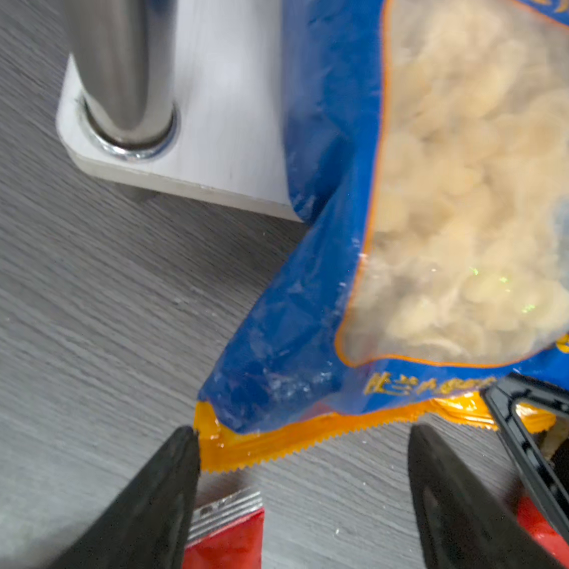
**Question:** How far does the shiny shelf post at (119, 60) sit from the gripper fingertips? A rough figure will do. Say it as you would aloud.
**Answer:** ten centimetres

